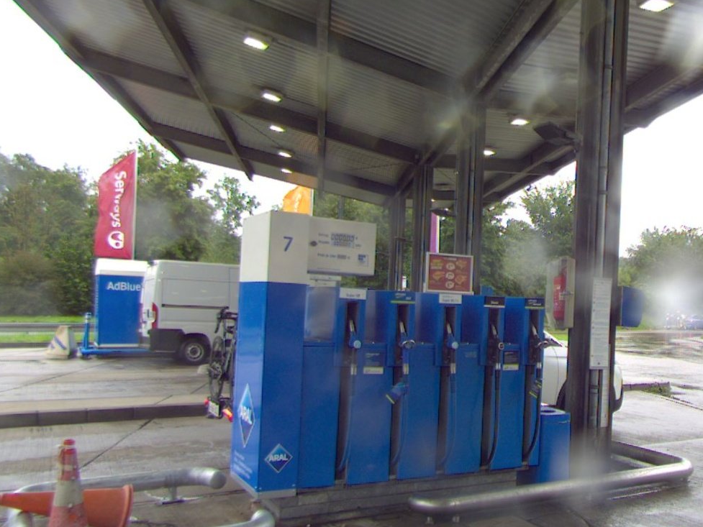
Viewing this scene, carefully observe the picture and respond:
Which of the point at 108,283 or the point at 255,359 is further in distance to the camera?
the point at 108,283

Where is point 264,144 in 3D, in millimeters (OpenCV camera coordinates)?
(-2438, -3332, 21693)

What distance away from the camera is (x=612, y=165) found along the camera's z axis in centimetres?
631

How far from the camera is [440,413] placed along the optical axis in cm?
520

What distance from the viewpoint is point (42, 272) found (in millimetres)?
41917

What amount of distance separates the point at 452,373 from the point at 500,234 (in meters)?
49.0

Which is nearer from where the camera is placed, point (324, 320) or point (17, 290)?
point (324, 320)

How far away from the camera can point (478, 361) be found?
5410 millimetres

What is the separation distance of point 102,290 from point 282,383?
16.3 metres

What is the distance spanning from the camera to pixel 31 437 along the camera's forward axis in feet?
26.2

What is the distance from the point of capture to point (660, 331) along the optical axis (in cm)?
6542

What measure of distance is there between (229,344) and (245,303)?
272mm

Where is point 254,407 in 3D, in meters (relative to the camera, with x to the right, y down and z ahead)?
(-0.60, 0.88, 4.64)

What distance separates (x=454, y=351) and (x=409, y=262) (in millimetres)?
12610

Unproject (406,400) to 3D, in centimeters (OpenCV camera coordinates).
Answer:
(40, 96, 513)

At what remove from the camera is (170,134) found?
21.3 metres

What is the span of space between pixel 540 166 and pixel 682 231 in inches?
2461

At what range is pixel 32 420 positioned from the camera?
8.85 meters

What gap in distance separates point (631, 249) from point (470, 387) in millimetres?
74306

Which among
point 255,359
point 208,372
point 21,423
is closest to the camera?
point 255,359

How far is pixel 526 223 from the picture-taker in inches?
2540

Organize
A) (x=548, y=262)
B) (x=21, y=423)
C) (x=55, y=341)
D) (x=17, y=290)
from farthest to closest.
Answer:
(x=17, y=290)
(x=55, y=341)
(x=21, y=423)
(x=548, y=262)

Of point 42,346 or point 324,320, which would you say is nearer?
point 324,320
